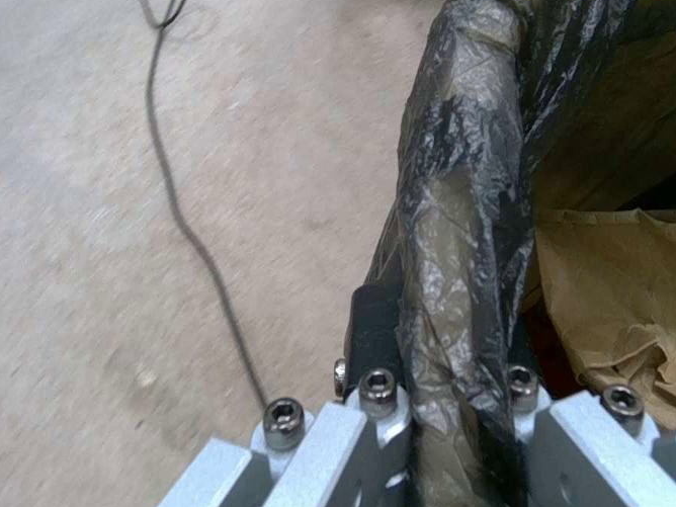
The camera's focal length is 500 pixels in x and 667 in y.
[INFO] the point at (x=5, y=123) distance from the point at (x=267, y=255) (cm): 55.4
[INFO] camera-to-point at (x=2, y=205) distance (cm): 76.4
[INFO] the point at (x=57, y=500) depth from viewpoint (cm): 54.1
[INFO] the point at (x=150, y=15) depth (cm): 89.8
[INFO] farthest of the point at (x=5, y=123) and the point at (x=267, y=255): point at (x=5, y=123)
